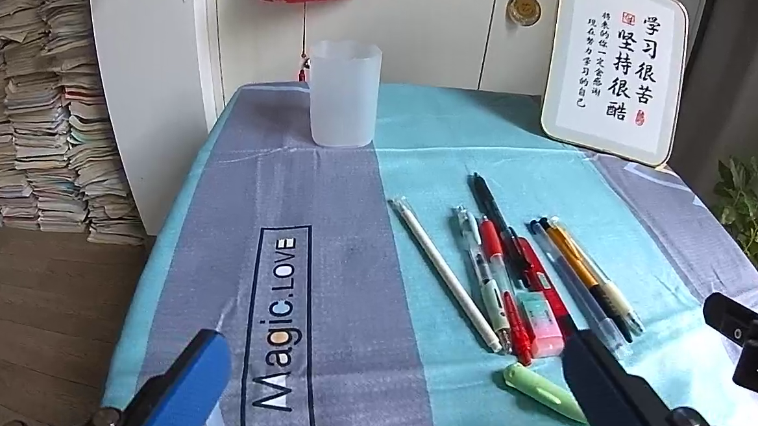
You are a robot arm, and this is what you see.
Measured across, the frosted plastic cup seen at (x=343, y=70) comes to 2.5 inches.
distance from the slim white pen seen at (x=401, y=204) to the frosted plastic cup seen at (x=343, y=70) is roughly 5.2 inches
